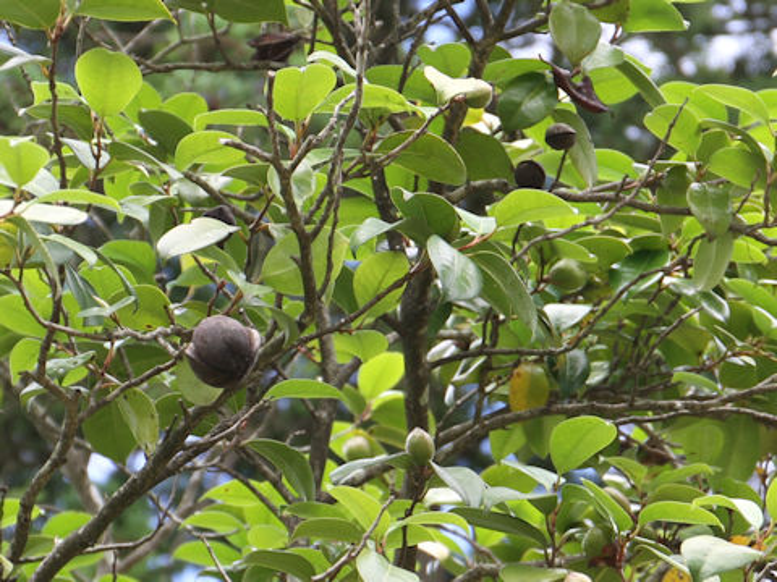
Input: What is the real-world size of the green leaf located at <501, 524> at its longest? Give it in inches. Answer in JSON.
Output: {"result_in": 2.5}
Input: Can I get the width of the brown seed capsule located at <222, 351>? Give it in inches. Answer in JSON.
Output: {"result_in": 1.6}
